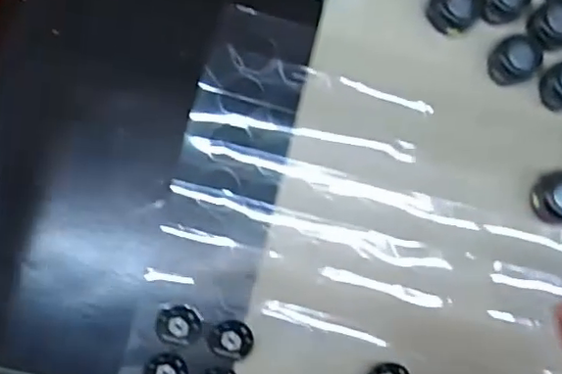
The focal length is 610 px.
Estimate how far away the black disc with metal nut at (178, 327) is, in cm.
32.8
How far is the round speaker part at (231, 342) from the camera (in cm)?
32.9
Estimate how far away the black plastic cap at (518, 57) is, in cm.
36.1
